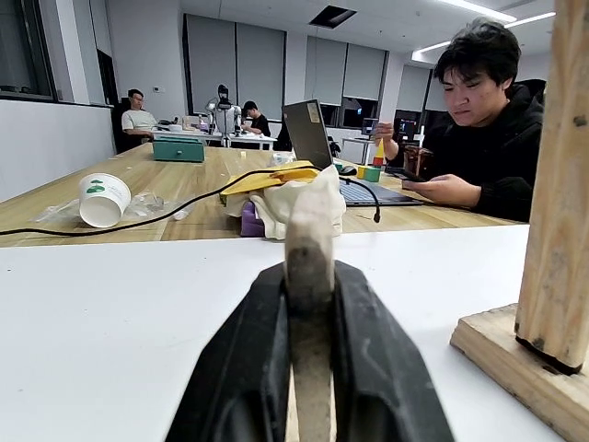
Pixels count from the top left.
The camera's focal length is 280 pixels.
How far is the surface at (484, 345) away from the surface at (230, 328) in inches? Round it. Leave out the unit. 6
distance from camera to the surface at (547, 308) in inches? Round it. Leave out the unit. 6
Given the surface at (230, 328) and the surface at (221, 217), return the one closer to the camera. surface at (230, 328)
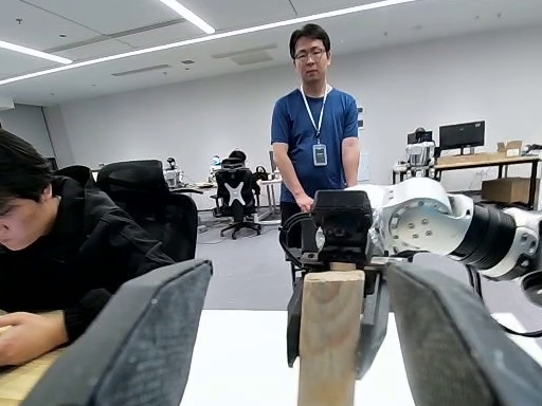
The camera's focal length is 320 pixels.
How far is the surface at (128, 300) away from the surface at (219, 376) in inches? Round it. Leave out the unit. 17
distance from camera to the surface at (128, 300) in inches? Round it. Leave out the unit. 3
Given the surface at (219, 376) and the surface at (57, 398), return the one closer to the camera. surface at (57, 398)
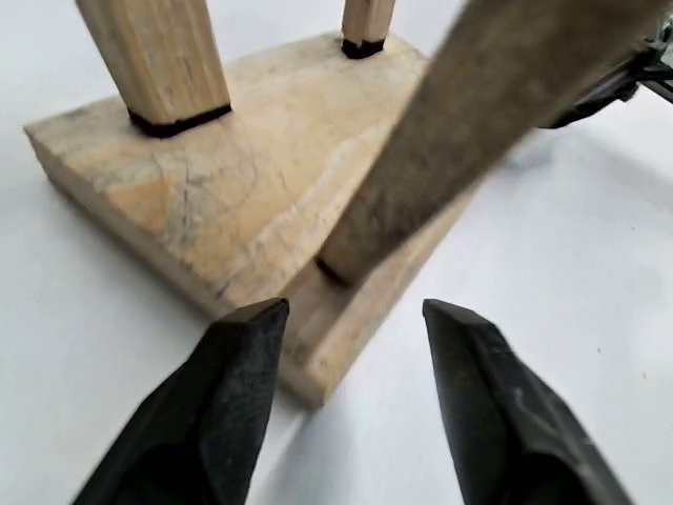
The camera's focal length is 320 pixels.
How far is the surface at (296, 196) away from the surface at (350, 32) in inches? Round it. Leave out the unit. 6
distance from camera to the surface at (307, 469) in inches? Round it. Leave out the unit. 4
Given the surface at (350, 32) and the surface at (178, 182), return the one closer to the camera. surface at (178, 182)
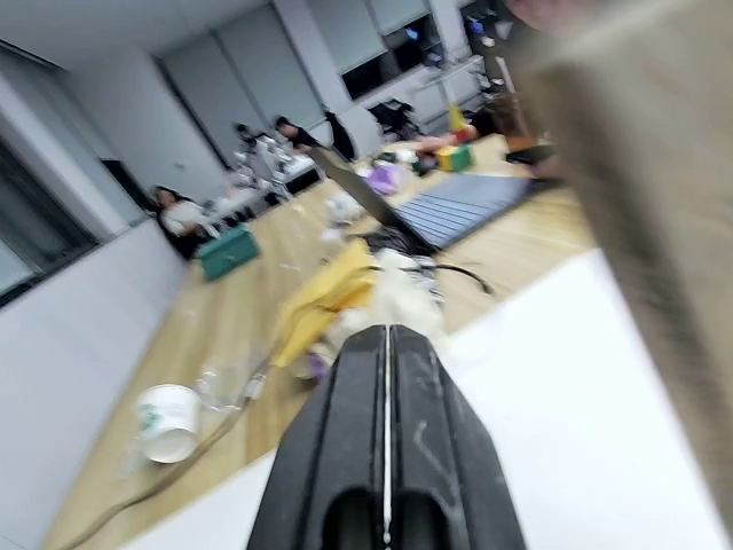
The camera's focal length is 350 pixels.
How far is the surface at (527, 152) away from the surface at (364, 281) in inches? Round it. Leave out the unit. 20
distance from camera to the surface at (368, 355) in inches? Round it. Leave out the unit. 3
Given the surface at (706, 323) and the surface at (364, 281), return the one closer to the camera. surface at (706, 323)
